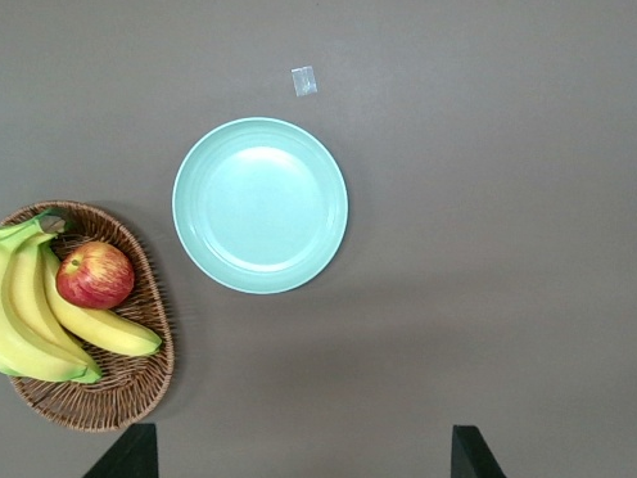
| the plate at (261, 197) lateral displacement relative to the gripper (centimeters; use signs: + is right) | -7.9 |
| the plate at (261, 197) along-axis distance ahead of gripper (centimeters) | 41.9 |
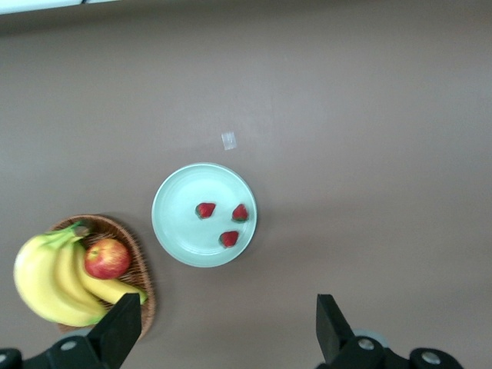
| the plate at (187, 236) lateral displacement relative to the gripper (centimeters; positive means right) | -11.0 |
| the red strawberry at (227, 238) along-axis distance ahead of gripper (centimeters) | 39.5 |
